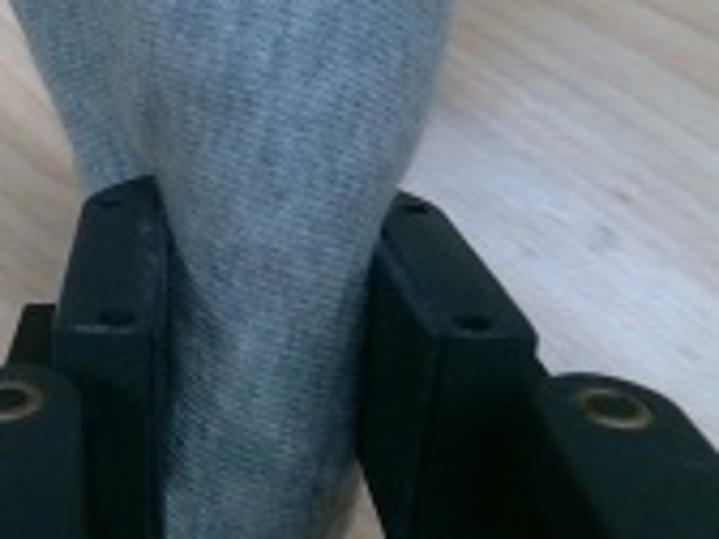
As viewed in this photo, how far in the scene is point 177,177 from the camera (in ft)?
0.281

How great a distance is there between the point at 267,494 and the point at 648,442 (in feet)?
0.116

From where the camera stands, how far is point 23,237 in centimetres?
14.8

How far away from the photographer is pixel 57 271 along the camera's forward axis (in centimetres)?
14.8

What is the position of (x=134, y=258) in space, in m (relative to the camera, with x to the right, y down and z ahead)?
(-0.020, -0.001, 0.081)

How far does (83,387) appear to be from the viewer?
72 millimetres

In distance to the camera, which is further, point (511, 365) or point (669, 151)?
point (669, 151)

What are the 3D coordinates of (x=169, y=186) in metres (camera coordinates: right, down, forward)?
(-0.018, -0.008, 0.087)

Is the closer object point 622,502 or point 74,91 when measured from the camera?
point 622,502

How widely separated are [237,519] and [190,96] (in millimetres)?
40

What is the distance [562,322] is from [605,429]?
9.3 cm

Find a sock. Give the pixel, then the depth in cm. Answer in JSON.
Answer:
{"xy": [228, 143], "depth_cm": 8.1}

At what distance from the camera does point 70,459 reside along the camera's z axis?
0.200 ft

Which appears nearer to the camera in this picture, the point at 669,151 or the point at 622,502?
the point at 622,502

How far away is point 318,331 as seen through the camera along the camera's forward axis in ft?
0.290

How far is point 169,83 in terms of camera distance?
8.1cm

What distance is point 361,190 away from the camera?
87 mm
